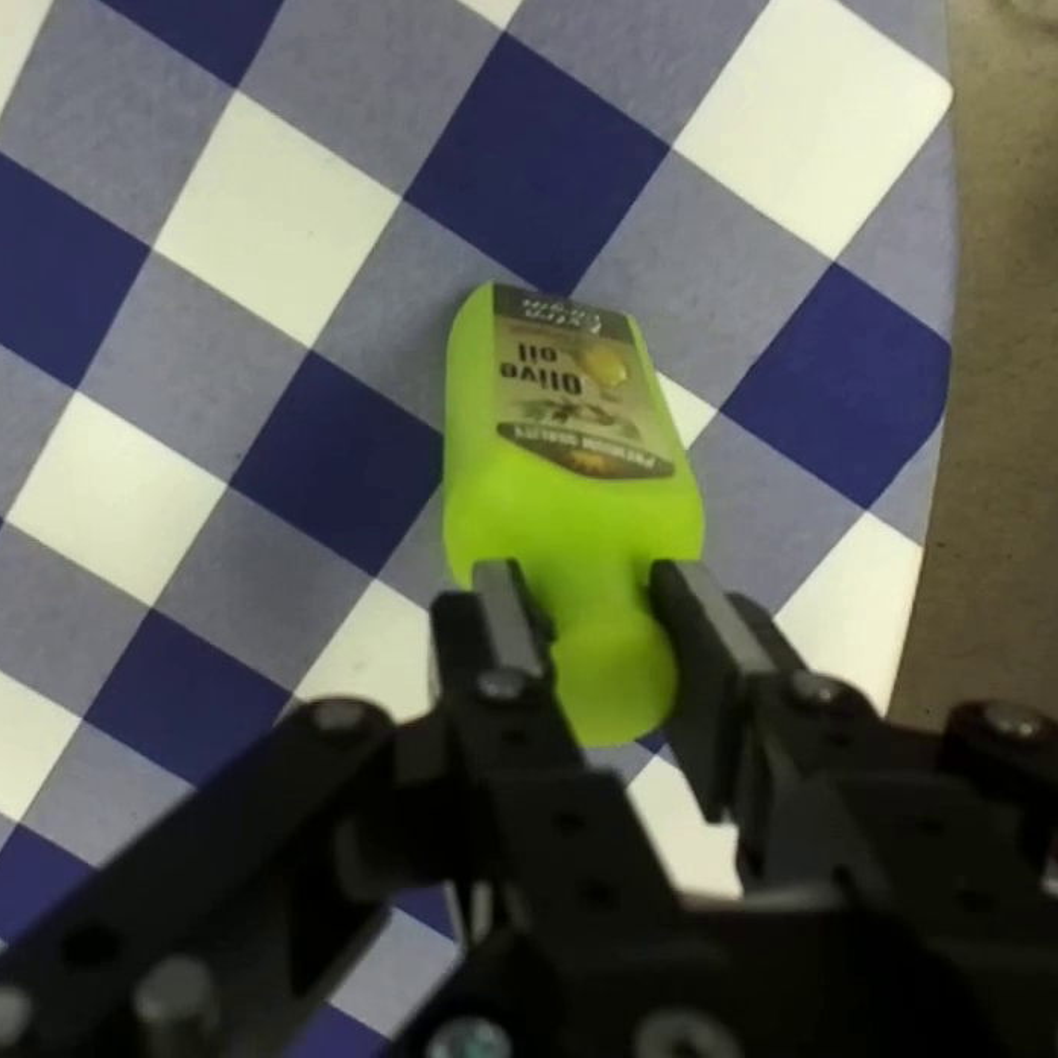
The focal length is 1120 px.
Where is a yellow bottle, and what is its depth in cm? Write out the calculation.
Location: (566, 470)
Edges: (444, 515), (703, 515)
Size in the image = 703 − 444 = 259 px
Real size ≈ 4.1 cm
Distance = focal length × real size / size in the image = 1120 × 4.1 / 259 = 17.7 cm
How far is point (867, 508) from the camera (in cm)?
26.0
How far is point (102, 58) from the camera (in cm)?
24.4
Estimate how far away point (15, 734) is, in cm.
30.5
